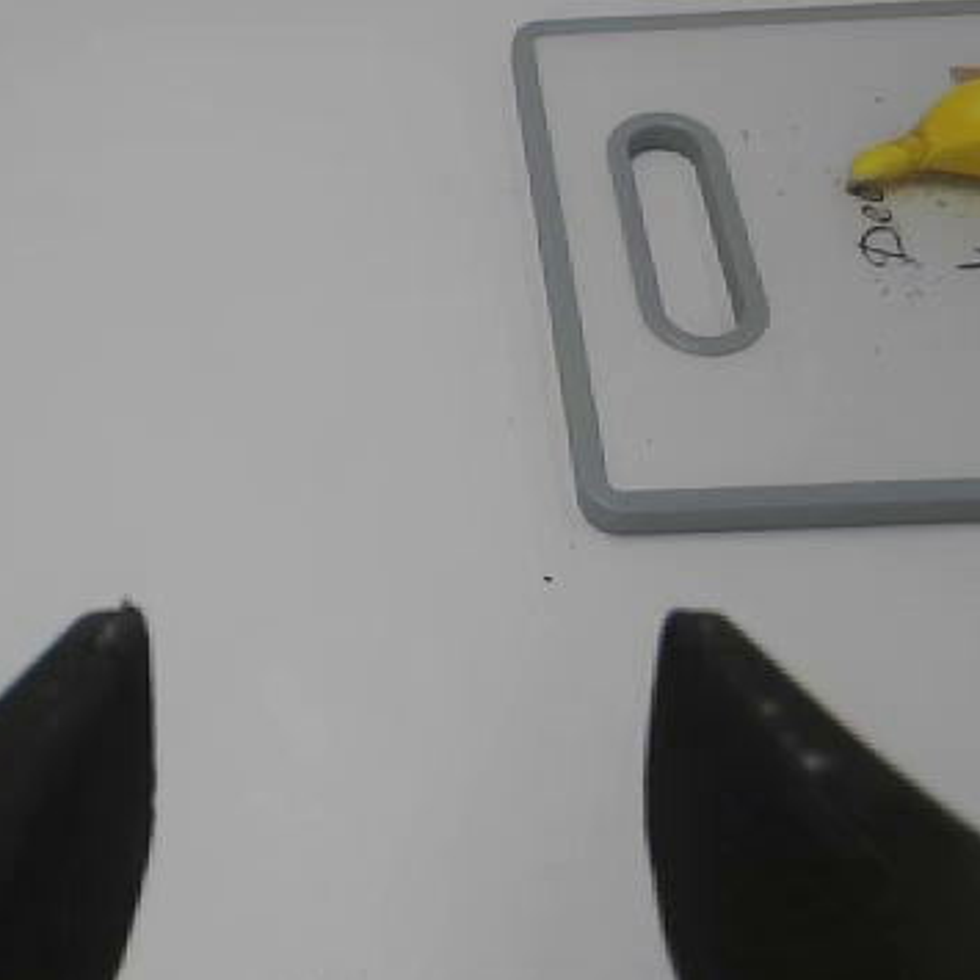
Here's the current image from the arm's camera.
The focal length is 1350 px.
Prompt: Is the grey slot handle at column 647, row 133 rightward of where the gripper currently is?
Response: Yes.

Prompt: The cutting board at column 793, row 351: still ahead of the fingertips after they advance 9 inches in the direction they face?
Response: Yes.

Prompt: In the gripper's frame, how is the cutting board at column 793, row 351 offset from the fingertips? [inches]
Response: 5.0 inches right, 2.9 inches down and 11.6 inches forward.

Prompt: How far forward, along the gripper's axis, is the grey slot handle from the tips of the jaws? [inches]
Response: 15.1 inches.

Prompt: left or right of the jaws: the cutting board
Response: Right.

